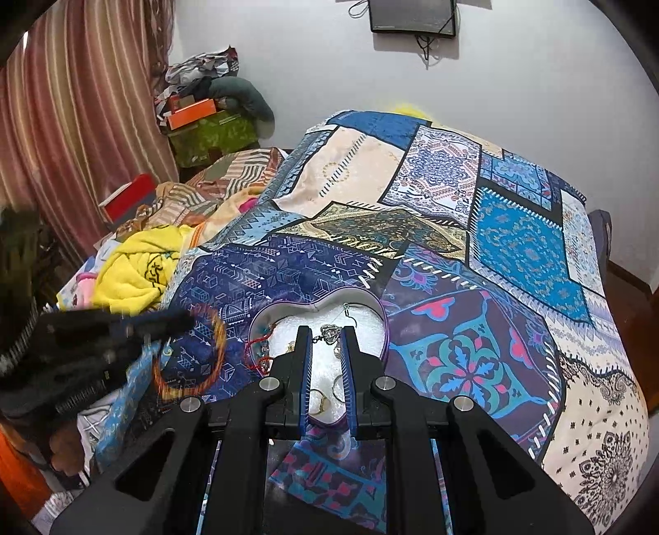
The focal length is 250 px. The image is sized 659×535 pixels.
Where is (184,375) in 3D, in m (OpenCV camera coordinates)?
(-0.120, 0.091, 0.187)

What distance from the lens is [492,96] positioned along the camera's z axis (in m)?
0.759

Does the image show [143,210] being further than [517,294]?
Yes

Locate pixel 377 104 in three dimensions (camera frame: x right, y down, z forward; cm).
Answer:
(29.5, -87.3, 109.0)

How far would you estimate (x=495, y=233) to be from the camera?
1.212 ft

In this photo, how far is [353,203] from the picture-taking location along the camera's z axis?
17.04 inches

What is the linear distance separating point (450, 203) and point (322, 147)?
286 millimetres

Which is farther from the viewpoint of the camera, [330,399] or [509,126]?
[509,126]

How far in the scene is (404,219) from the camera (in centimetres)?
33.9

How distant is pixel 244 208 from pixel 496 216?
20.15 inches

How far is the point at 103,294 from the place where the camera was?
1.140 ft

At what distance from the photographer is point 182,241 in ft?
1.400

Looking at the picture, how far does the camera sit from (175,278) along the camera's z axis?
1.007 feet

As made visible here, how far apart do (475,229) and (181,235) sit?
54.0 centimetres

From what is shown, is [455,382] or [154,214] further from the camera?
[154,214]

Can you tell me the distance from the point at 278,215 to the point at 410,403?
340 mm

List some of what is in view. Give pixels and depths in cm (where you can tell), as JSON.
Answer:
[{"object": "heart-shaped purple box", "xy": [380, 324], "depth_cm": 17.1}, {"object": "patchwork bedspread", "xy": [514, 230], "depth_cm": 37.0}, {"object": "red chain", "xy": [255, 350]}, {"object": "dangling earring", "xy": [329, 333]}]

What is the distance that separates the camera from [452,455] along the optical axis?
5.4 cm
